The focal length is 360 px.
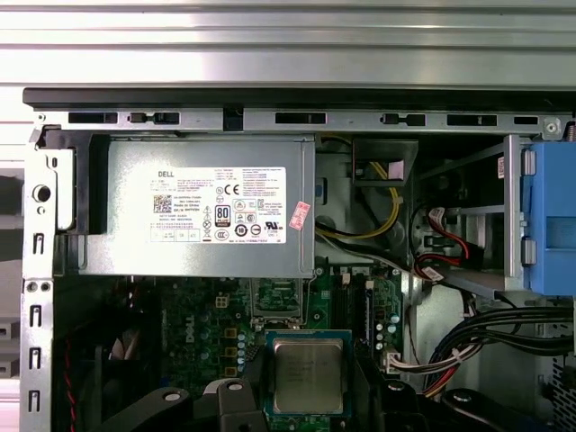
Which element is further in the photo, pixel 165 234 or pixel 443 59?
pixel 165 234

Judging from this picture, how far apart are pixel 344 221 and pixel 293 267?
0.162 metres

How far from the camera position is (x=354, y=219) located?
1.149ft

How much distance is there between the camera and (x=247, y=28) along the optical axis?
0.582 feet

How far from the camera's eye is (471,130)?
0.624 feet

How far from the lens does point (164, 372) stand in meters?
0.339

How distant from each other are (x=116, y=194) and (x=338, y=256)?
213mm

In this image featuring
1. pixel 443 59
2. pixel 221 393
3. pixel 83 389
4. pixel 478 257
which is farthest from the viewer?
pixel 478 257

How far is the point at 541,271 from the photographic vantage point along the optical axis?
0.187m

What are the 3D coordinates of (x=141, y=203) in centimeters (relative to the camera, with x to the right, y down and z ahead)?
(-8.3, -0.9, 20.0)

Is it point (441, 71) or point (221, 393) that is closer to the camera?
point (221, 393)

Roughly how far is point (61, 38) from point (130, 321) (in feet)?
0.578

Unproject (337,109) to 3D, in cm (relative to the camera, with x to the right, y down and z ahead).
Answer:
(2.6, -5.9, 18.9)

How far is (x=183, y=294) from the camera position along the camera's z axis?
34.1cm

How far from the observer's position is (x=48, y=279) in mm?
185

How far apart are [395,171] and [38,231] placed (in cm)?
19.7

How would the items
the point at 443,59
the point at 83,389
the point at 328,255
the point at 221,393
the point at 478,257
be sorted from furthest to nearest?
1. the point at 328,255
2. the point at 478,257
3. the point at 83,389
4. the point at 443,59
5. the point at 221,393

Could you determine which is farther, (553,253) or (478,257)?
(478,257)

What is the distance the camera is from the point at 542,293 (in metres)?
0.187

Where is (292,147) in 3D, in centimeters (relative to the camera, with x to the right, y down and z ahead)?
(0.3, -4.1, 19.9)

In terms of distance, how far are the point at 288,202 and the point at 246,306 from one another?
0.173 metres

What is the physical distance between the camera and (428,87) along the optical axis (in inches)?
6.99

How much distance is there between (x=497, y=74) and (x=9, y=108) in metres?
0.436
